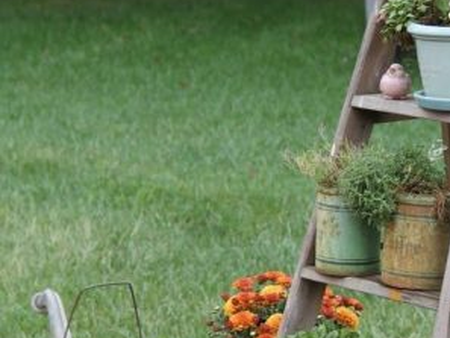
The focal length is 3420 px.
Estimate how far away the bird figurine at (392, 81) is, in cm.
890.5
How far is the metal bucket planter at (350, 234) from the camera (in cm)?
902.0
